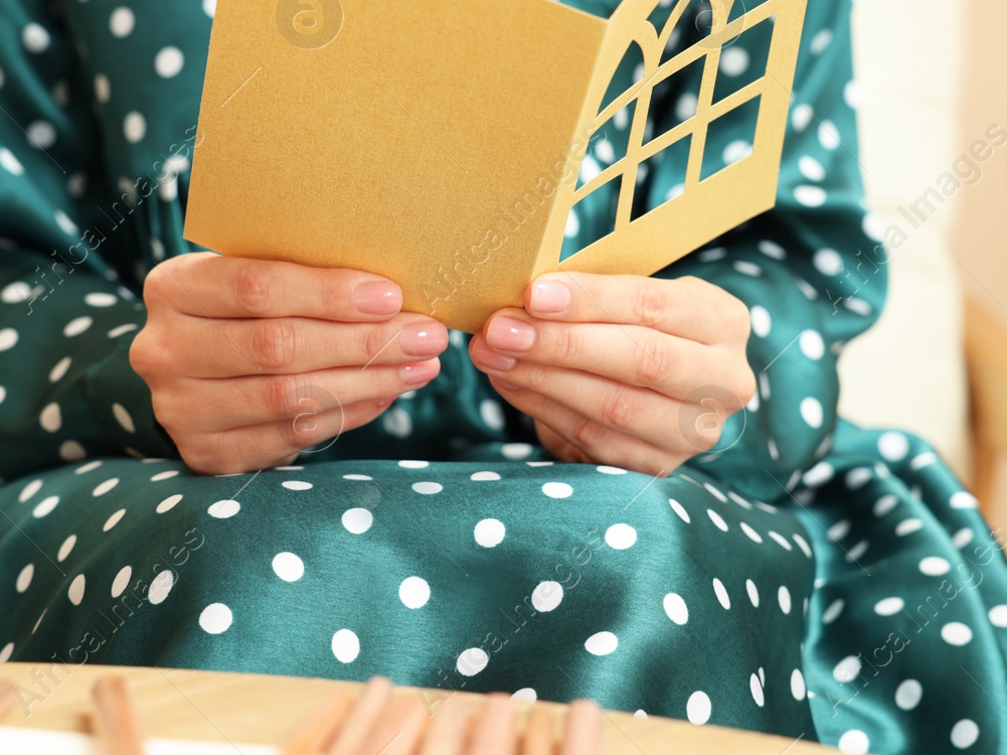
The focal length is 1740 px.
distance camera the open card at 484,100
About 19.1 in.

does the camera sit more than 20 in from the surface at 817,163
Yes.

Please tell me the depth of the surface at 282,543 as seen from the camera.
About 20.1 in.

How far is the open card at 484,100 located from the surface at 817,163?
About 10.6 in.

